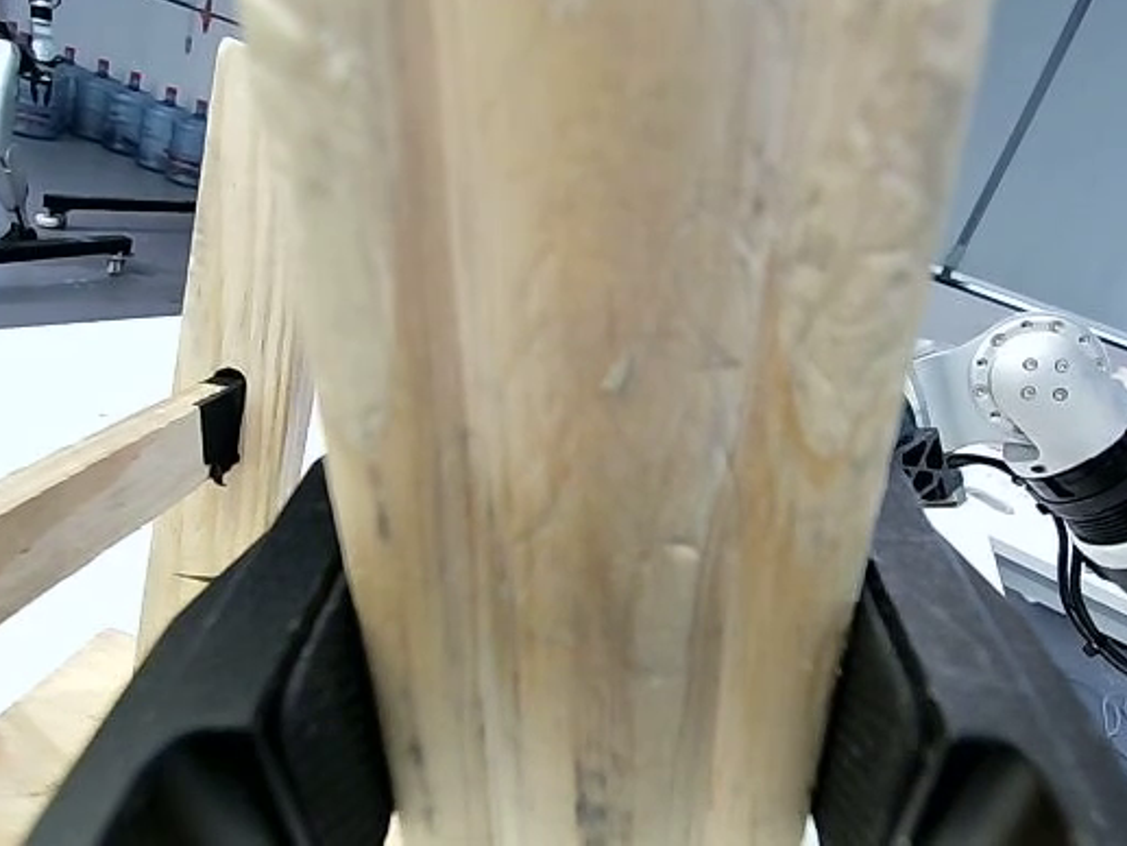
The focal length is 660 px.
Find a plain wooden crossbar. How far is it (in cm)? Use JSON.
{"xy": [18, 535], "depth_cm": 13.6}
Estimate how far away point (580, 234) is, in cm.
4.1
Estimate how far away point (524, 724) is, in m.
0.060
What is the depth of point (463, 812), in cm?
7.0
